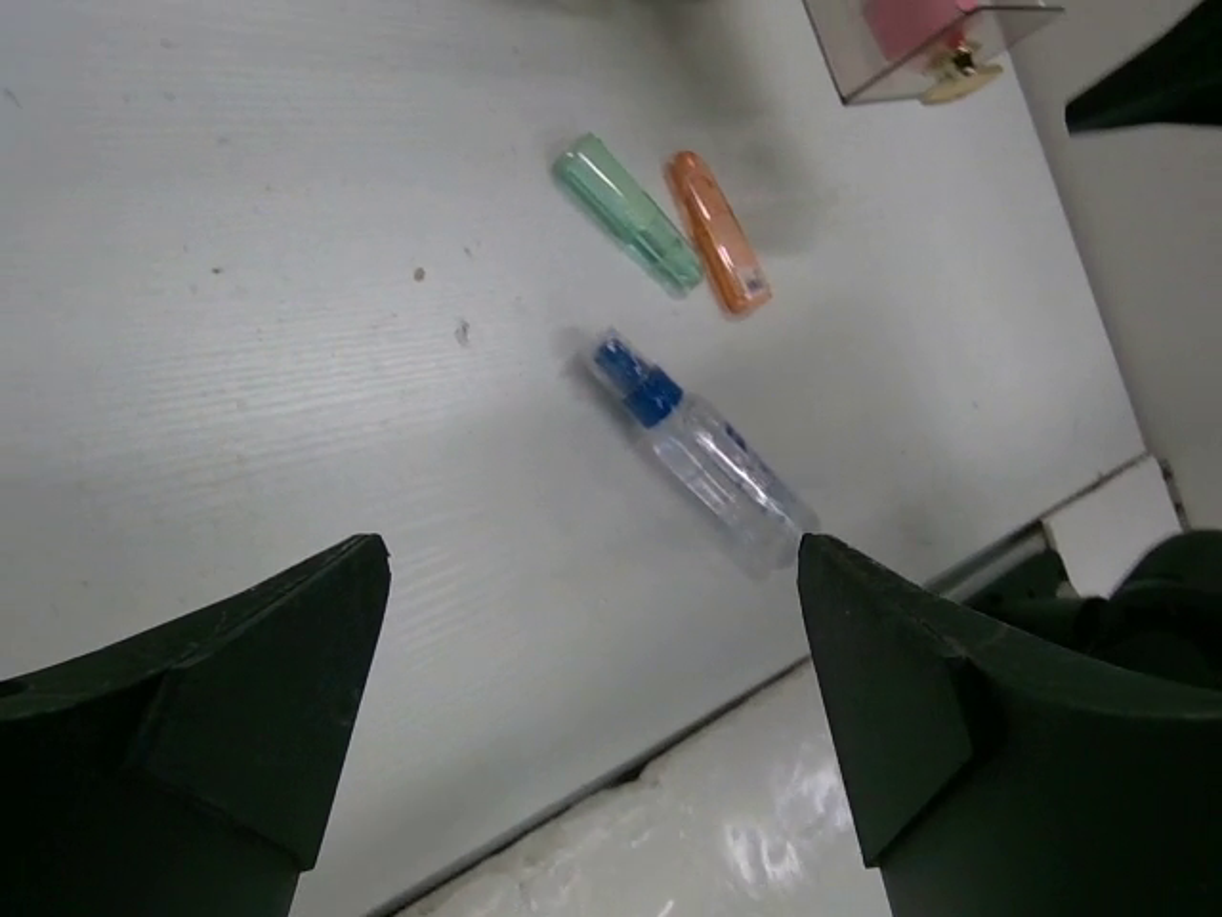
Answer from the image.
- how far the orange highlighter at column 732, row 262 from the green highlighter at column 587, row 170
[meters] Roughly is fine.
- 0.08 meters
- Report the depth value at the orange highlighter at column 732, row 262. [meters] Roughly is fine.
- 0.37 meters
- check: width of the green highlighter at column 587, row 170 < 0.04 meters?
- yes
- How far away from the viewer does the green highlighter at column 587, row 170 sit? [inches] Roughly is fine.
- 13 inches
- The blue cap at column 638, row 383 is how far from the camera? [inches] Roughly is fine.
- 12 inches
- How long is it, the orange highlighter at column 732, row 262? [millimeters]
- 85 millimeters
